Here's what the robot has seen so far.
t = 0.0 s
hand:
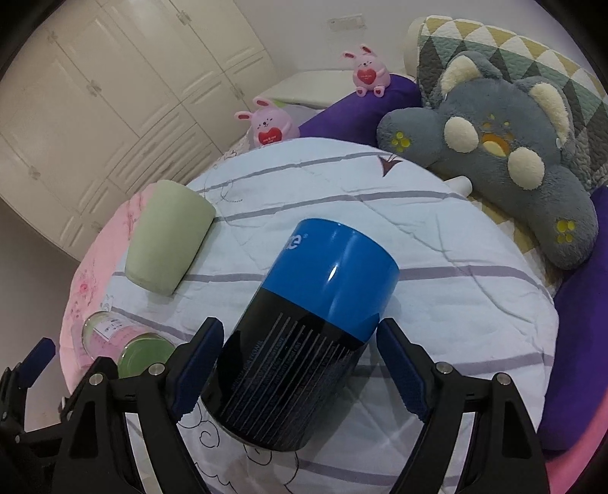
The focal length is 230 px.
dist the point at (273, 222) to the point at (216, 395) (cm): 15.3
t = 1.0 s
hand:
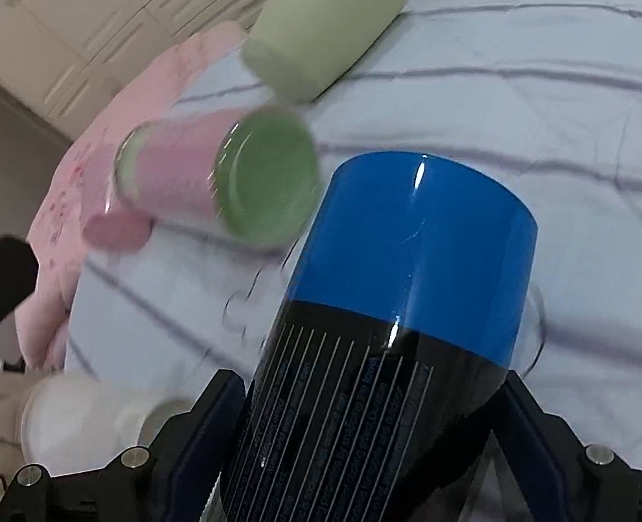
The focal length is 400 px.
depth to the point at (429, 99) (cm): 19.0
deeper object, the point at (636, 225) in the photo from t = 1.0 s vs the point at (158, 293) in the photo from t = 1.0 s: point at (158, 293) in the photo from t = 1.0 s
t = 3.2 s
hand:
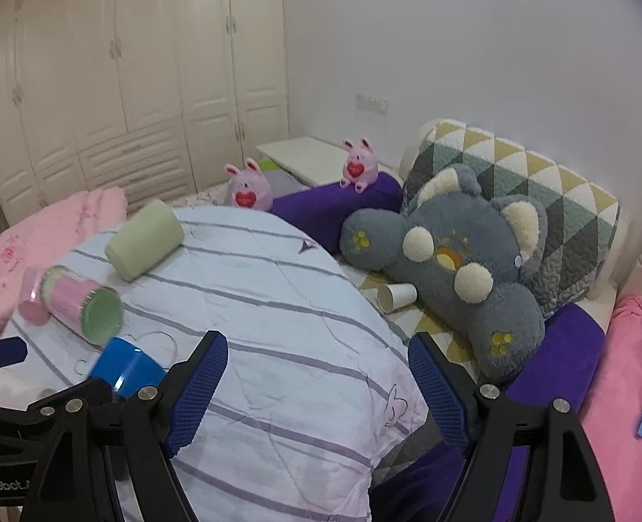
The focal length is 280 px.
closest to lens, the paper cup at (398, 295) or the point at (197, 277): point at (197, 277)
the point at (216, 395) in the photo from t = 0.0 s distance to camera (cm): 8.7
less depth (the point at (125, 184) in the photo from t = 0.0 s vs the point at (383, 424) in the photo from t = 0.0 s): point at (383, 424) in the photo from t = 0.0 s
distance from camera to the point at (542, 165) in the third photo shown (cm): 56.6
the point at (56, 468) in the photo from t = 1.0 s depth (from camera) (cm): 13.0
